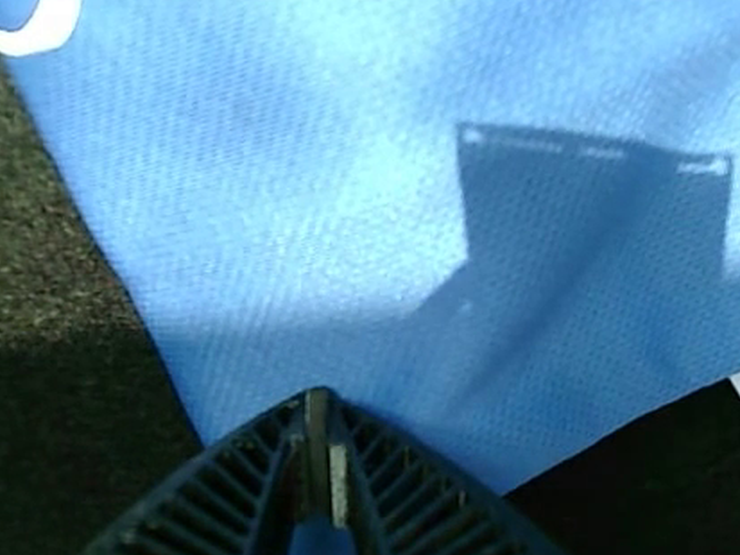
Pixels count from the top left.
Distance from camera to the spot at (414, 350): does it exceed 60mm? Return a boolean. True
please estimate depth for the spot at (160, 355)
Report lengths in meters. Approx. 0.138m
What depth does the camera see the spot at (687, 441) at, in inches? Approx. 6.3in
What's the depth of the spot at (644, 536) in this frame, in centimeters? Approx. 16.8cm
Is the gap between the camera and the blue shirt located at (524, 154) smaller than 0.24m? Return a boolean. True
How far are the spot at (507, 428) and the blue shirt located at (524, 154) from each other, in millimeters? Approx. 46mm
